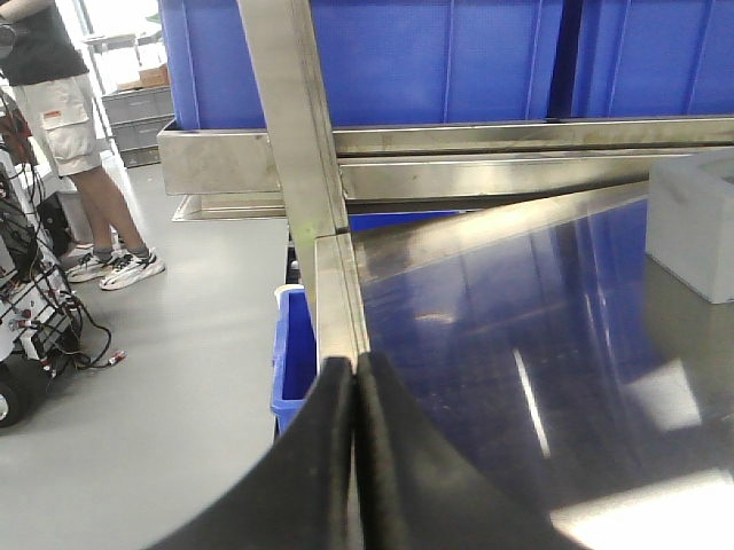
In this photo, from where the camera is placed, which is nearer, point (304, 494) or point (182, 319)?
point (304, 494)

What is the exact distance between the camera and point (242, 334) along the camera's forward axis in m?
2.05

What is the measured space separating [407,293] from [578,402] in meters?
0.17

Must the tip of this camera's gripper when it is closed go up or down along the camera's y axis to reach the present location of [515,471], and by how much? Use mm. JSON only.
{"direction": "down", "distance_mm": 85}

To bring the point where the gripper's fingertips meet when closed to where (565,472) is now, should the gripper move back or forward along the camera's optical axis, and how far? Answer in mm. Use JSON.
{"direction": "forward", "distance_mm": 169}

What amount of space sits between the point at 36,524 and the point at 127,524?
0.817 feet

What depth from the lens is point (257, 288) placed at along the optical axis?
2.33m

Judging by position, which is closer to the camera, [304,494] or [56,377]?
[304,494]

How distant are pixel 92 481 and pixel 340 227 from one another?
1.30 metres

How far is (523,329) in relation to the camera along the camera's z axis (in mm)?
406

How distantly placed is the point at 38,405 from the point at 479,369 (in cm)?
189.5

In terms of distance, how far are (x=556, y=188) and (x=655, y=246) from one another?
0.622 ft

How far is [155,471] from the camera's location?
151.5 cm

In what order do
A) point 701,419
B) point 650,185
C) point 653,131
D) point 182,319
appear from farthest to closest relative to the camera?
point 182,319 > point 653,131 > point 650,185 > point 701,419

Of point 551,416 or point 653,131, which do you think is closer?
point 551,416

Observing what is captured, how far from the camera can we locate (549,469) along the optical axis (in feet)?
0.96

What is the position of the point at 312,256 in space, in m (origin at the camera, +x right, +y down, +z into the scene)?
(-0.046, 0.007, 0.619)

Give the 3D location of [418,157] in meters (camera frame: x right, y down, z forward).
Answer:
(0.071, -0.103, 0.635)

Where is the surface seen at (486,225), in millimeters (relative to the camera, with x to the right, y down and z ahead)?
(134, -25, 575)

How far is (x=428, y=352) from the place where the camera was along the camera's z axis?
1.304 ft

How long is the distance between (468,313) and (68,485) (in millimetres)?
1494

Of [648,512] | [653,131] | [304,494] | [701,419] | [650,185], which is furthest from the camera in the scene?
[653,131]

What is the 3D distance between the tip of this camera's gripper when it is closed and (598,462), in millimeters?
225

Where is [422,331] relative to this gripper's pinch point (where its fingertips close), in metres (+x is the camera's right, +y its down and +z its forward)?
(0.050, 0.031, 0.300)

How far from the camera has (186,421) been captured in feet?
5.49

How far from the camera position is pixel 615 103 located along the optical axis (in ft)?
2.27

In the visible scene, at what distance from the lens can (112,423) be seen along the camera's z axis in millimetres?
1717
